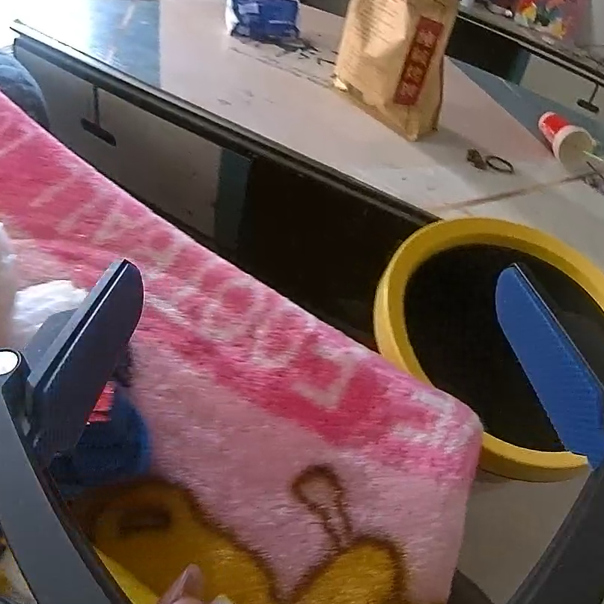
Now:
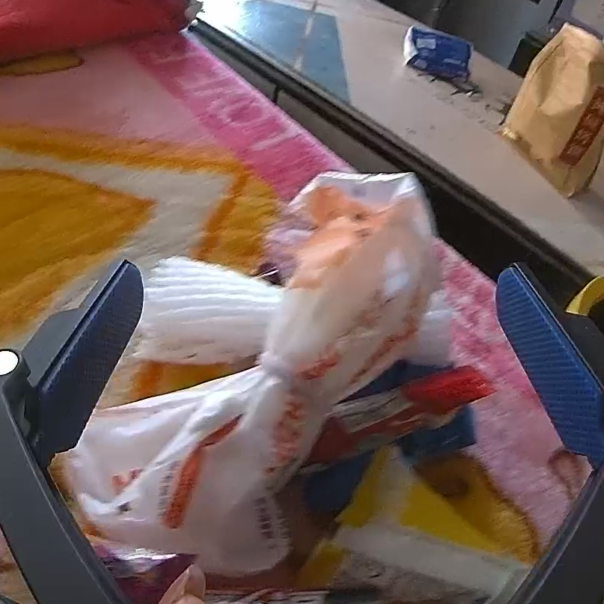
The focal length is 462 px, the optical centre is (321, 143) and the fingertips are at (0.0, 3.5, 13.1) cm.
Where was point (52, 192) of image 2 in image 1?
out of view
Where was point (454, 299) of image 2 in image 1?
[172, 293]
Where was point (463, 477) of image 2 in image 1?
[164, 506]
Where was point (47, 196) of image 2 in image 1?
out of view
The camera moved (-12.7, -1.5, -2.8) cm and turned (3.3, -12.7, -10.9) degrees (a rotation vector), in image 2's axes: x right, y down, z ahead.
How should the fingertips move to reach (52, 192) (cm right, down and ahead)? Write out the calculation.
In image 1: out of view, so can't triangulate
Estimated depth ≈ 24.5 cm
Right of the camera ≈ -16.4 cm
Down from the camera ≈ 3.0 cm
From the fingertips = (right, down, depth) - fingertips = (-16.4, 3.0, 24.5) - (0.0, 3.5, 13.1) = (-16.4, -0.5, 11.4) cm
Between the fingers? no
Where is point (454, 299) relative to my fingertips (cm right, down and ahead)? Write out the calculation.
In image 1: (172, 293)
Lens distortion: too large to triangulate
Estimated depth ≈ 26.9 cm
Right of the camera ≈ 8.3 cm
Down from the camera ≈ 9.8 cm
From the fingertips = (right, down, depth) - fingertips = (8.3, 9.8, 26.9) - (0.0, 3.5, 13.1) = (8.3, 6.3, 13.8) cm
Between the fingers? no
